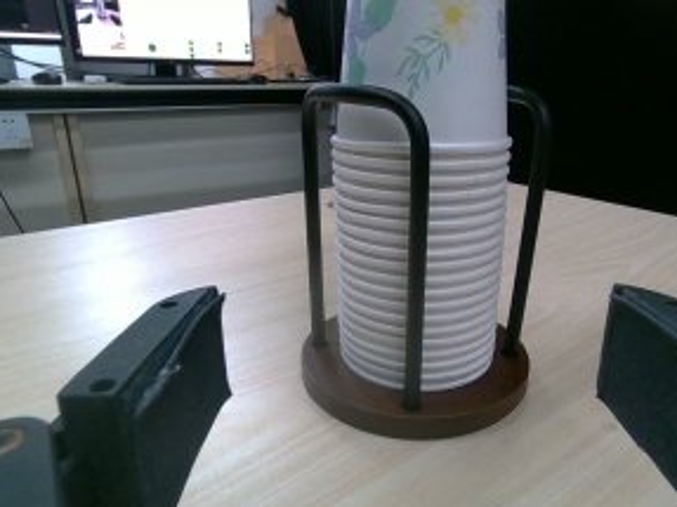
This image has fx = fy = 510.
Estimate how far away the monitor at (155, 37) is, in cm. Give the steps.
Real size: about 56.1 cm
Edge pixels: (71, 37), (251, 37)
Size in pixels = 251 - 71 = 180 px
Depth = focal length * real size / size in pixels = 510 * 56.1 / 180 = 158.9 cm
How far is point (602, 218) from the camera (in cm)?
52.0
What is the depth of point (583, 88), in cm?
76.5
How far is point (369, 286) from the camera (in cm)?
20.5
